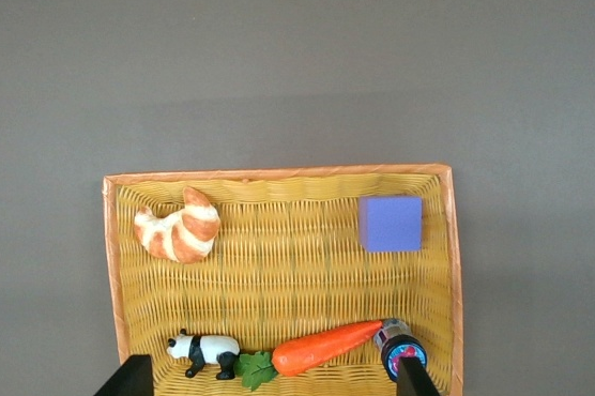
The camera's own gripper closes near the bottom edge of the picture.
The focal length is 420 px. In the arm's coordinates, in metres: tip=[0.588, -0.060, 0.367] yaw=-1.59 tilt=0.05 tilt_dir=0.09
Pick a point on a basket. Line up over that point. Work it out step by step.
Basket: at (287, 273)
Where the gripper would land: (295, 263)
Error right in the image ≈ -0.011 m
Error up in the image ≈ -0.013 m
Image right, in the arm's axes = (cos(yaw), sin(yaw)) = (cos(-1.59), sin(-1.59)) = (-0.019, -1.000)
Image up, in the arm's axes = (-sin(yaw), cos(yaw)) = (1.000, -0.019)
Move = error right × image right + error up × image up = -0.011 × (-0.019, -1.000) + (-0.013) × (1.000, -0.019) = (-0.013, 0.011) m
Goal = tip + move = (0.588, -0.060) + (-0.013, 0.011) = (0.575, -0.049) m
Distance to move = √((-0.013)² + 0.011²) = 0.017 m
Lined up to begin with (within 0.02 m)? 0.017 < 0.02, so yes
